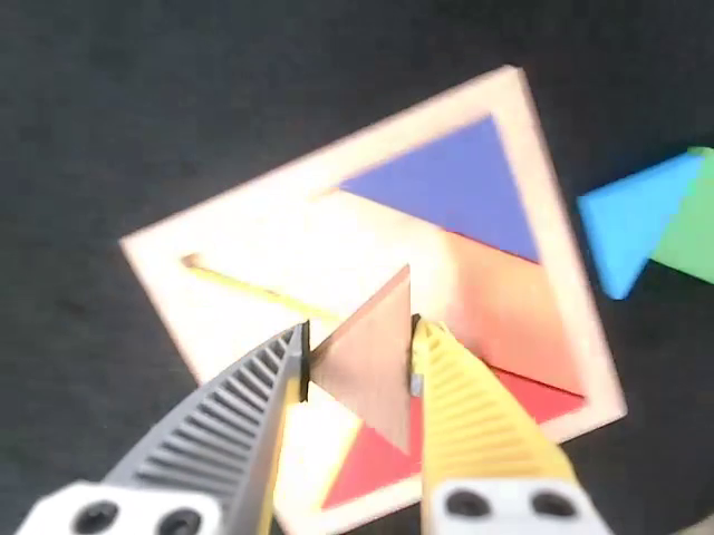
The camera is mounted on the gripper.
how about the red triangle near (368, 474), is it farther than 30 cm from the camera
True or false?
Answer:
False
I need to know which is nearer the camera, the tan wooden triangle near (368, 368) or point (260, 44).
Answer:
The tan wooden triangle near (368, 368)
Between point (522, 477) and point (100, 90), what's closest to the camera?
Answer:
Point (522, 477)
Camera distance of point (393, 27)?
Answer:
About 14.0 cm
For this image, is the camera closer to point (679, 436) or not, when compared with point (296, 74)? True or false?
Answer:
False
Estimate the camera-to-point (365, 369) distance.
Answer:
About 11.6 cm
